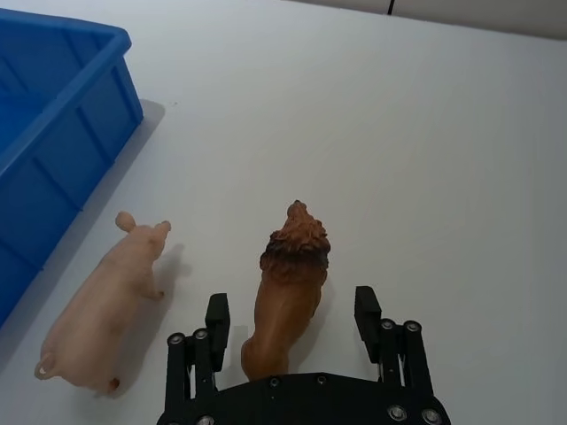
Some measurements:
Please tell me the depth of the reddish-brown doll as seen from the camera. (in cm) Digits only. 15.5
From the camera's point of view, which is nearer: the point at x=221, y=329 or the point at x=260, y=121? point at x=221, y=329
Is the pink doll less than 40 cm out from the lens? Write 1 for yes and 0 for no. 1
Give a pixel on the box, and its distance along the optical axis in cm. x=53, y=133, 20.2 cm
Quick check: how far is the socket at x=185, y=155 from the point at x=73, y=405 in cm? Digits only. can't see any socket
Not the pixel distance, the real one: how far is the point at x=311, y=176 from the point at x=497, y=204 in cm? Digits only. 13.8
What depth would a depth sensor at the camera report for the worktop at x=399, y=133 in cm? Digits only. 29.7
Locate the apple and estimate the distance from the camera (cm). not visible
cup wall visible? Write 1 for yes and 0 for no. 0
